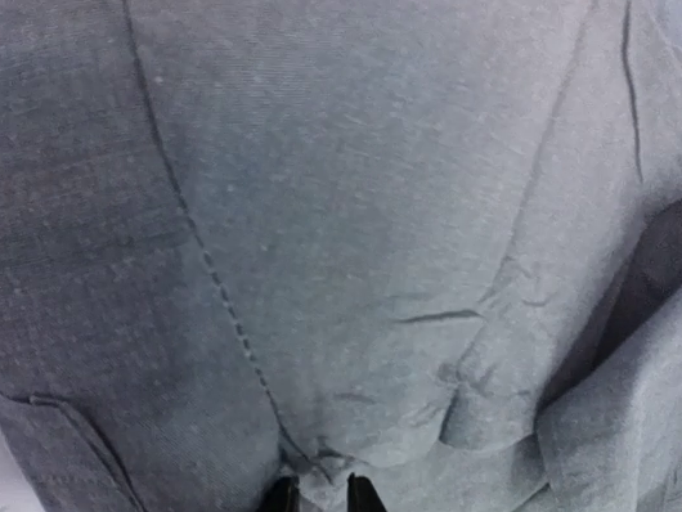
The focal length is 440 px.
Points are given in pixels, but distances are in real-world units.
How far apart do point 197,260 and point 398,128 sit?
5.6 centimetres

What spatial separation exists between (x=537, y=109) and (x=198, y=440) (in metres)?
0.136

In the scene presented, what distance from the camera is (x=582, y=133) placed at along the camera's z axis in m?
0.145

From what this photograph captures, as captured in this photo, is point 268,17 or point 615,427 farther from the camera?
point 615,427

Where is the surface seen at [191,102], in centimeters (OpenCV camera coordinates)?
(-3.0, -3.1, 8.2)

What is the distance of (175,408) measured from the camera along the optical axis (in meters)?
0.088

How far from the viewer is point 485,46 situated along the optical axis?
4.38 inches

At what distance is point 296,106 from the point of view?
0.091 metres

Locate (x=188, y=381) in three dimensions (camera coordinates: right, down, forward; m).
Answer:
(-0.033, 0.027, 0.089)

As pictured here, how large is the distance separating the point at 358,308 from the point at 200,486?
5.8cm

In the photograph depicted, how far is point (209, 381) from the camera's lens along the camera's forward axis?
9.2 centimetres

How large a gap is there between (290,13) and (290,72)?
0.54 inches

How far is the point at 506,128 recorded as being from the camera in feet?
0.395

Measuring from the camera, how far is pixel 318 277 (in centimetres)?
9.9

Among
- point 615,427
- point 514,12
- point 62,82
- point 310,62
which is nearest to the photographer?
point 62,82

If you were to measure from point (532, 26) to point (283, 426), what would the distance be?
0.458 feet

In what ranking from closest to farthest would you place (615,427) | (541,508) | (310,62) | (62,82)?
(62,82)
(310,62)
(615,427)
(541,508)

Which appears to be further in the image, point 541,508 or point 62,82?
point 541,508

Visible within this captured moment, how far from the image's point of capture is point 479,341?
5.08 inches

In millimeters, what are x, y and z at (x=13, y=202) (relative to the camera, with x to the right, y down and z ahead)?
(-63, -11, 68)

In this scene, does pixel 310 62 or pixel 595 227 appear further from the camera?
pixel 595 227

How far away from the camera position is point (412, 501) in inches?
5.23
